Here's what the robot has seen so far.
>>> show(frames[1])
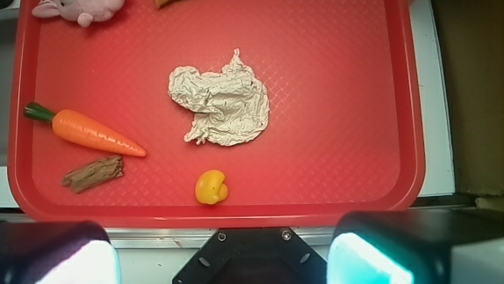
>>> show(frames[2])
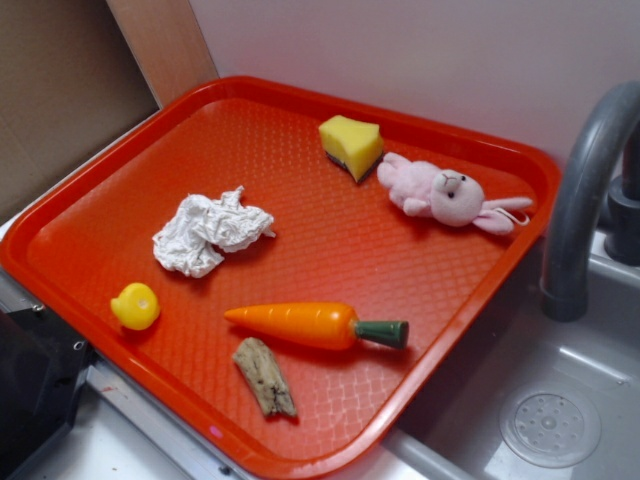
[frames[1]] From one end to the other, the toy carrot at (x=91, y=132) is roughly 13.3 centimeters.
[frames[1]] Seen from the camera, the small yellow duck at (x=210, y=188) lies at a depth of 26.4 centimeters.
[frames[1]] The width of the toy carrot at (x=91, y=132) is 2.8 centimeters.
